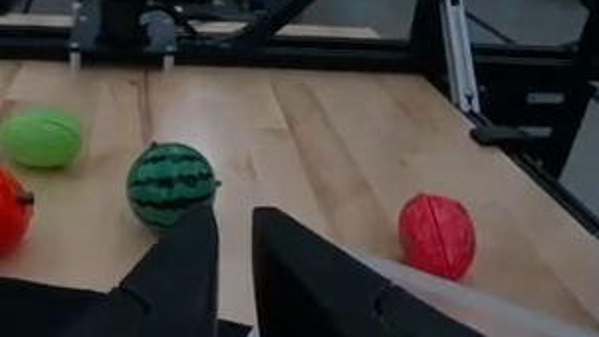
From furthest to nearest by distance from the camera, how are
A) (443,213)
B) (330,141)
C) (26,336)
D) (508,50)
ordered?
1. (508,50)
2. (330,141)
3. (443,213)
4. (26,336)

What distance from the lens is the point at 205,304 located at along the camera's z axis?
0.073 metres

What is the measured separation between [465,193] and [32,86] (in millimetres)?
437

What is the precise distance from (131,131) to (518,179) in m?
0.351

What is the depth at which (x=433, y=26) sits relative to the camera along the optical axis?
2.664 feet

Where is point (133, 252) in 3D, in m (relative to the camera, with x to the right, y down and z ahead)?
(-0.111, 0.057, 0.423)

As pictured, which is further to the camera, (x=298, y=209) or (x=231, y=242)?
(x=298, y=209)

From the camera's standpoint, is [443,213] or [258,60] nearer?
[443,213]

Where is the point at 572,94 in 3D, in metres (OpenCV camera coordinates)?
(0.334, -0.095, 0.872)

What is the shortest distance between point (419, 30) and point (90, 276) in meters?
0.565

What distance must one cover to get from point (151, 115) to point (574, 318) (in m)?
0.387

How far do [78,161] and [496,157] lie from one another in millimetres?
390

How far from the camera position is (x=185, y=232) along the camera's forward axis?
0.093m

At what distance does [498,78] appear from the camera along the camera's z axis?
83.9 cm

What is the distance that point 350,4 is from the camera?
11.593ft

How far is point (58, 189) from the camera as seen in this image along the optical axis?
47.8 cm

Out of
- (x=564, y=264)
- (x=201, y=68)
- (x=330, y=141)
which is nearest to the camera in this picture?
(x=564, y=264)

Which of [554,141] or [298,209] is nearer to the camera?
[298,209]

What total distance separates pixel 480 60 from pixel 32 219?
0.590m

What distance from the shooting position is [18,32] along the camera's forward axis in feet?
2.459

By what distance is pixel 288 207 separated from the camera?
1.670 ft

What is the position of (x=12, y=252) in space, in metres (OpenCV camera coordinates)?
(-0.187, 0.056, 0.400)

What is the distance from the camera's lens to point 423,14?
81.5 cm
